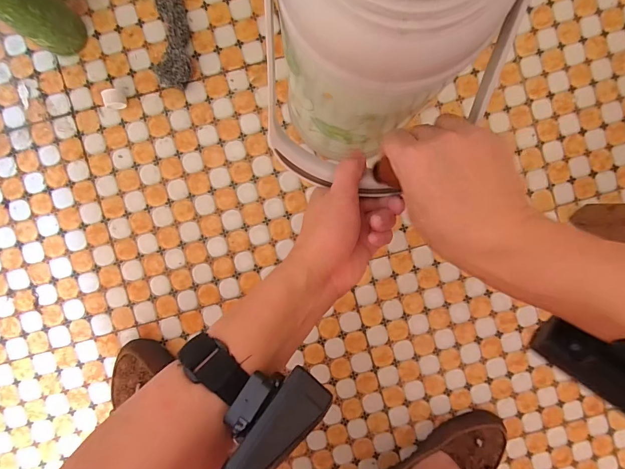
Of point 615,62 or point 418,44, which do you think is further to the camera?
point 615,62

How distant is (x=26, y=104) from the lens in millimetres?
480

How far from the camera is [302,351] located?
1.680ft

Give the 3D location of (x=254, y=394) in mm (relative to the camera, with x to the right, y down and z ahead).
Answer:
(-34, 95, 220)

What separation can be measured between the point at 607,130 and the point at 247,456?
58.8 centimetres

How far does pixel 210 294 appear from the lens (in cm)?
50.5

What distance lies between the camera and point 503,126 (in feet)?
1.62

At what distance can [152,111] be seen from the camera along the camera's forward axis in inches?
19.24

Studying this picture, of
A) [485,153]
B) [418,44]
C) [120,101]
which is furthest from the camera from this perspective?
[120,101]

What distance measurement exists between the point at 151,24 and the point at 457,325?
583 millimetres

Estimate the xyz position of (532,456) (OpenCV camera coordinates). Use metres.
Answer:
(0.315, 0.317, 0.528)

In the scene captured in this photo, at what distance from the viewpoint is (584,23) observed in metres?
0.48

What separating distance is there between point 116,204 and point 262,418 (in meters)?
0.40

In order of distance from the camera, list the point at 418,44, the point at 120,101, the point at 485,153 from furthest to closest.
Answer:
the point at 120,101, the point at 485,153, the point at 418,44

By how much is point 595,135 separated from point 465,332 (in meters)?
0.32

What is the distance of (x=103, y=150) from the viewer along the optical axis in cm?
48.9

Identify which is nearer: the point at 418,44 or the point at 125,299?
the point at 418,44

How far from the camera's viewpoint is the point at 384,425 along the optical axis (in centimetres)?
52.2

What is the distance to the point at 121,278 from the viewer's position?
0.50 meters

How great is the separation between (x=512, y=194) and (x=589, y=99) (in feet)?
1.33

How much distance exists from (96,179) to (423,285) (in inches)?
18.50

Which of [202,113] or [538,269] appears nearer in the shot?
[538,269]

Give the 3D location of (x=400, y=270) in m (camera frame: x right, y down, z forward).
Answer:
(0.123, 0.050, 0.508)
